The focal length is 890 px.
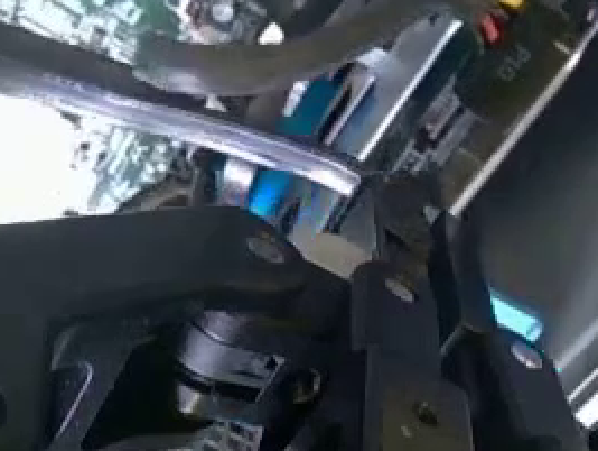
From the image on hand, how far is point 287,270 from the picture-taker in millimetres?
110

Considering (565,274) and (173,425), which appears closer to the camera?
(173,425)

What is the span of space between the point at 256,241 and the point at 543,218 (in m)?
0.152

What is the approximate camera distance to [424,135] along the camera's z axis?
0.176 m

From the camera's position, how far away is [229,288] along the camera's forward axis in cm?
10.2

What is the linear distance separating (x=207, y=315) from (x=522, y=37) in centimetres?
8.3

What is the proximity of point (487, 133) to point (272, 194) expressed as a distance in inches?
2.62

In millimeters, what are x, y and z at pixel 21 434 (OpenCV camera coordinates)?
(-22, 16, 71)

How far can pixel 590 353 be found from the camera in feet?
0.648

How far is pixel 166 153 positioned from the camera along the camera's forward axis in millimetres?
325

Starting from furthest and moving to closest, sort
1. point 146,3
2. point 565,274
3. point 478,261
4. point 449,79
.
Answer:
point 146,3 > point 565,274 > point 449,79 > point 478,261

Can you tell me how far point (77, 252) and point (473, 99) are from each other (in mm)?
88

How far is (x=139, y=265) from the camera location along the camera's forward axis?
0.317 feet

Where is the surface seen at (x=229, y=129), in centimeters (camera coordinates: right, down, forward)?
(-1.1, -1.6, 14.9)

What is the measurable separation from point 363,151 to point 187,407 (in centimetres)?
9.2

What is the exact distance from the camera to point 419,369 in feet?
0.321

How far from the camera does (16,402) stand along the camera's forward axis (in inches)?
2.89

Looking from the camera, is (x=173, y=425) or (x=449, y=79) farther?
(x=449, y=79)

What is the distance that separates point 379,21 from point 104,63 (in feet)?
0.147

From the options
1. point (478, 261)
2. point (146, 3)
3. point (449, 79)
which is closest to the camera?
point (478, 261)

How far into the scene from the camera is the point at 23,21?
30.5cm

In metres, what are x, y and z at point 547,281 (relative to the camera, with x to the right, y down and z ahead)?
(0.065, 0.015, 0.226)
